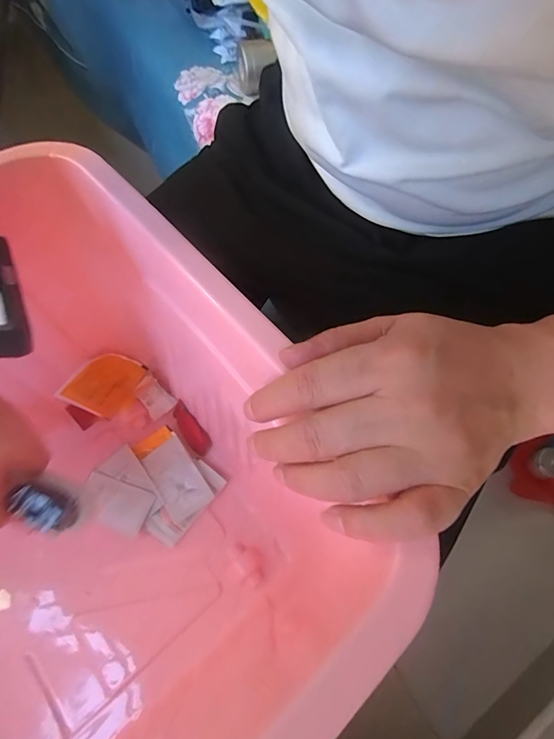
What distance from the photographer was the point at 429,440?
16.1 centimetres

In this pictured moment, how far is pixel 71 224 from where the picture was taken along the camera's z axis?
318 mm

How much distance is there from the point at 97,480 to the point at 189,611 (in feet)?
0.557

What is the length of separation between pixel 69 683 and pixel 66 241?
0.396 meters

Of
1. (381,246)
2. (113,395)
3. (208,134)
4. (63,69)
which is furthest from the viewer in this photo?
(63,69)

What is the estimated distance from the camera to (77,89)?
1.172 m

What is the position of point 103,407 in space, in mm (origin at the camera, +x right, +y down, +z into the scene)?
(-206, 46, 477)

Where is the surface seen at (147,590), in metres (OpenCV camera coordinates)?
(-0.131, 0.223, 0.404)

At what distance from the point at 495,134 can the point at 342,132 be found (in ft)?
0.323

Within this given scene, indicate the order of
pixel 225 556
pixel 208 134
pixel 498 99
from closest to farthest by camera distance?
pixel 498 99
pixel 225 556
pixel 208 134

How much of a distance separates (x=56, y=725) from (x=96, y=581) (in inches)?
4.47

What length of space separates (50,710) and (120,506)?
0.584ft

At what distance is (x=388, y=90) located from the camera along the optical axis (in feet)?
0.796

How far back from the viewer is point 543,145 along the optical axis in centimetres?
23.3

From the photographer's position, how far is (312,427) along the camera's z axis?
16.9 cm

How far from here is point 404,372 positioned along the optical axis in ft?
0.533

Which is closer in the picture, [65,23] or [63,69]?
[65,23]

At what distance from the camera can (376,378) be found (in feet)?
0.540

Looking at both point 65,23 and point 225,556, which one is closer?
point 225,556

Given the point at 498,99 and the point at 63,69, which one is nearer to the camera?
the point at 498,99

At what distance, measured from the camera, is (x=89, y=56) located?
971 millimetres

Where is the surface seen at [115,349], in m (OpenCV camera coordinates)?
(-0.185, -0.023, 0.459)

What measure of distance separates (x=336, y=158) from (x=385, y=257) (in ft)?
0.325
